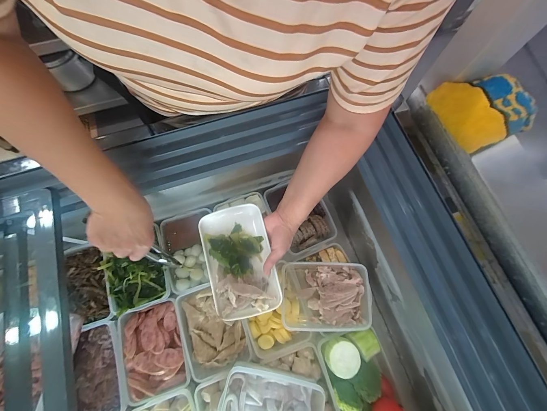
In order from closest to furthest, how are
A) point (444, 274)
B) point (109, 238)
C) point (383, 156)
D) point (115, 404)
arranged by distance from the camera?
point (109, 238) → point (444, 274) → point (383, 156) → point (115, 404)

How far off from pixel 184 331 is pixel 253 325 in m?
0.146

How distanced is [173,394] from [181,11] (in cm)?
60.3

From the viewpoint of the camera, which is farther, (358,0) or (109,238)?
(109,238)

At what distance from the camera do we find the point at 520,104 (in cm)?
32.8

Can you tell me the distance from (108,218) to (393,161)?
0.447 meters

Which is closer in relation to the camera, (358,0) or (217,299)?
(358,0)

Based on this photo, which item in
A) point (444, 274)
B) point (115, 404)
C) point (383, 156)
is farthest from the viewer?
point (115, 404)

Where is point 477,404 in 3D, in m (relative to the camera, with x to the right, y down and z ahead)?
(0.289, 0.283, 0.335)

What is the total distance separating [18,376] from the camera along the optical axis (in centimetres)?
32.9

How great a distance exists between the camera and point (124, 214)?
0.319m

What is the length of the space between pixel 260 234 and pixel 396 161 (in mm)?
282

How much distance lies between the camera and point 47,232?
0.356 meters

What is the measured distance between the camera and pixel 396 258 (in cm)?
42.5

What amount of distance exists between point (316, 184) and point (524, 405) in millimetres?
395

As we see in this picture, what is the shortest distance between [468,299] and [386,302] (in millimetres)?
205

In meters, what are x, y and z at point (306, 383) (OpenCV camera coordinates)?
(0.061, 0.330, 0.438)

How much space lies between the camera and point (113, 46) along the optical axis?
181mm

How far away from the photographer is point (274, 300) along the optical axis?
1.475ft

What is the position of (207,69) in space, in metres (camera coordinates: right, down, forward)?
(-0.056, -0.117, 0.202)

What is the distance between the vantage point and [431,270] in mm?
376

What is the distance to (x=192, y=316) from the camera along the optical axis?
0.519m
